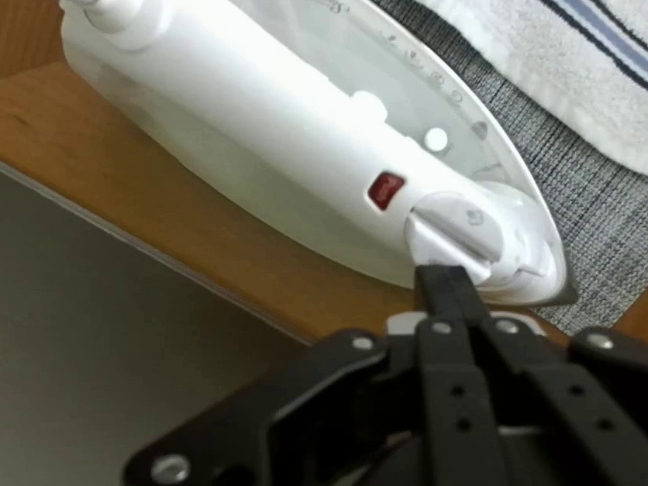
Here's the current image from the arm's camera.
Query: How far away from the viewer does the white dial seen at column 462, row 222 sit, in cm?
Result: Around 17.0 cm.
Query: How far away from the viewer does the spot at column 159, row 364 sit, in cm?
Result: Around 65.0 cm.
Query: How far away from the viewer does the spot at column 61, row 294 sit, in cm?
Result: Around 67.1 cm.
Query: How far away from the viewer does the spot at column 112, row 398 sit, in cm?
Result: Around 56.4 cm.
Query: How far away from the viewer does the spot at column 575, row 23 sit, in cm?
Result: Around 26.6 cm.
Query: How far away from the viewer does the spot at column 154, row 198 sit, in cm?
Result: Around 30.9 cm.
